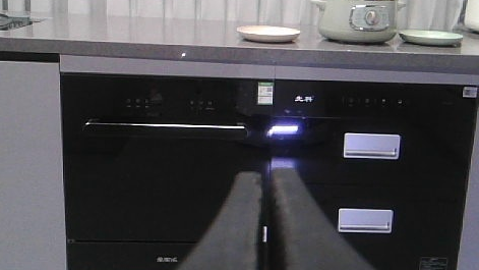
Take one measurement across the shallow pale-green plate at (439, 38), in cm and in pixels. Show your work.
Physical span: about 17.6 cm
Edges: (401, 38), (462, 38)
Span in pixels = 462 - 401 = 61 px
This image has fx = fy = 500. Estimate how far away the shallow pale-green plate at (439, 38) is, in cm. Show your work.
Depth = focal length * physical span / span in pixels = 500 * 17.6 / 61 = 144.3 cm
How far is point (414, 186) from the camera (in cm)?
148.3
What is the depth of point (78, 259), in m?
1.466
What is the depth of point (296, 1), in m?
1.957
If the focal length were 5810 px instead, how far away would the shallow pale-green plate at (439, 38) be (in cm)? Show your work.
Depth = focal length * physical span / span in pixels = 5810 * 17.6 / 61 = 1676.3 cm
